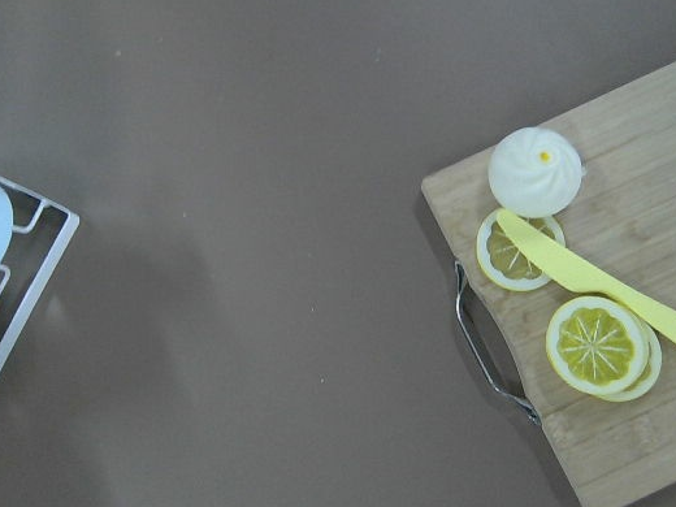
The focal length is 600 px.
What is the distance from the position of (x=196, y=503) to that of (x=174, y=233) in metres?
0.191

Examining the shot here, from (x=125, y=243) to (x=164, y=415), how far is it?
131 mm

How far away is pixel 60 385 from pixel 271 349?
0.516 feet

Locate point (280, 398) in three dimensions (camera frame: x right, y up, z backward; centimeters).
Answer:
(-4.0, -10.0, -42.0)

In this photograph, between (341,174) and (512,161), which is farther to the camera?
(341,174)

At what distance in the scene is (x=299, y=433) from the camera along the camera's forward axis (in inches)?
16.28

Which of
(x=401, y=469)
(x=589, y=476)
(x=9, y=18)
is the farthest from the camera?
(x=9, y=18)

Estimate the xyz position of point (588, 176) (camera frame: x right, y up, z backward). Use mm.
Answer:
(172, 53, -413)

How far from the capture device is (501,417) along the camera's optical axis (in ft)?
1.313

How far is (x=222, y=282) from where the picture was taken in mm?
443

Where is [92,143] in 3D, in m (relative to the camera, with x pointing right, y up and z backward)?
(-0.195, 0.088, -0.480)

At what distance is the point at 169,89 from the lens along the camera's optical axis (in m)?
0.483

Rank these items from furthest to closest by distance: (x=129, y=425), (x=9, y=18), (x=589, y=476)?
(x=9, y=18)
(x=129, y=425)
(x=589, y=476)

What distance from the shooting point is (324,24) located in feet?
1.572

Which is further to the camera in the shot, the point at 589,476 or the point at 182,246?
the point at 182,246

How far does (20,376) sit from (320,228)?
246mm

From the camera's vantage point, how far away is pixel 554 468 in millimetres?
390

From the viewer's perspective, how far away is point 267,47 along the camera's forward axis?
0.481 metres

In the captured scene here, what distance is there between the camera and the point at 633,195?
407mm

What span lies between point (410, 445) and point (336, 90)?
10.46 inches

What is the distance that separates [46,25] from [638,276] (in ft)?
1.655

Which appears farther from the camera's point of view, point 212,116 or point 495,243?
point 212,116

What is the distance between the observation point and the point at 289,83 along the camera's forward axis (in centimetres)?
47.1
